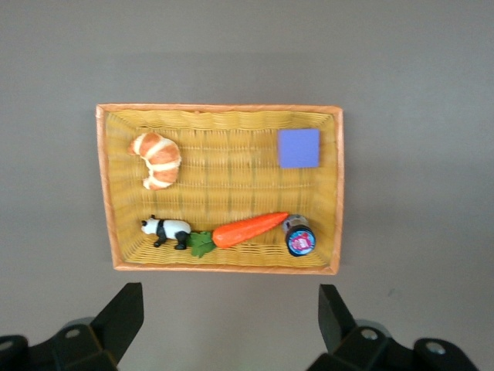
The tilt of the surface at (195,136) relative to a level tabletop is 0°.
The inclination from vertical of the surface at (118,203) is 20°.
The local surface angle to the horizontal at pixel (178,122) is 62°.
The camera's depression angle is 80°.
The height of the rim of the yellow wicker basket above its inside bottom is 2.5 inches.
